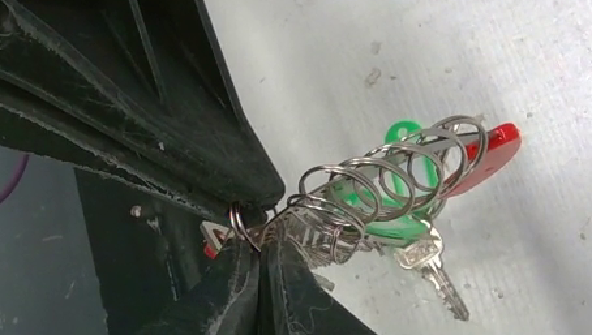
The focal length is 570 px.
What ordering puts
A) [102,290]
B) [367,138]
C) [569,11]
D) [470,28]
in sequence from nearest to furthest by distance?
[569,11] → [470,28] → [367,138] → [102,290]

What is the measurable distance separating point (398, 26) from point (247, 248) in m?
0.213

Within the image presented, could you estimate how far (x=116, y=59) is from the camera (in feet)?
0.492

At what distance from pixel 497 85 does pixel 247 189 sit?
0.183 m

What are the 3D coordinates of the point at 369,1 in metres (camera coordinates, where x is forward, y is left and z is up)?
(0.322, -0.041, 0.093)

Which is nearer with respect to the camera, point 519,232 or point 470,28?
point 519,232

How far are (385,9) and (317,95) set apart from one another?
6.1 centimetres

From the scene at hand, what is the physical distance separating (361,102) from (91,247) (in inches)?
9.24

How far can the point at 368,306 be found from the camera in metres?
0.306

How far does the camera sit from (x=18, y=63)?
0.130 meters

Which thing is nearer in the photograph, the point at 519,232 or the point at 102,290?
the point at 519,232

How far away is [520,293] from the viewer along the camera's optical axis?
0.881 ft

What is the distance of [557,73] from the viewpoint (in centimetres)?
27.0

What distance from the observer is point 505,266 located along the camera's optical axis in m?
0.273

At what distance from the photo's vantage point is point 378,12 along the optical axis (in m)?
0.318

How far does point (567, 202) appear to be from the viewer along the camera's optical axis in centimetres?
26.2

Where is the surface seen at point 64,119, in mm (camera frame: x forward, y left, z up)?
(142, 59, 12)

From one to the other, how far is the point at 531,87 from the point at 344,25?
0.109m

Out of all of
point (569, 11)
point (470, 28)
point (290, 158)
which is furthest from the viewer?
point (290, 158)

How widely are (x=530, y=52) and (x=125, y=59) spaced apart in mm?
203

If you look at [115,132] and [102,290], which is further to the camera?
[102,290]

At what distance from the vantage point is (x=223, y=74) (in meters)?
0.164

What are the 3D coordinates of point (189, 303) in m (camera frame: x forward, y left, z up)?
(0.094, 0.018, -0.023)
